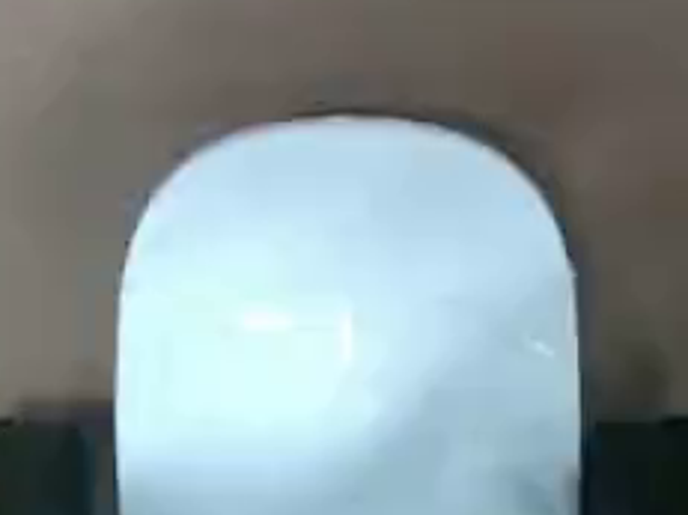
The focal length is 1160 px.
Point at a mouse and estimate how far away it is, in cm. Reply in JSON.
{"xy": [346, 418], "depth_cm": 13.2}
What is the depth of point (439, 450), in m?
0.133
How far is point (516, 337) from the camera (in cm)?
13.2
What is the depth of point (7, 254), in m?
0.157
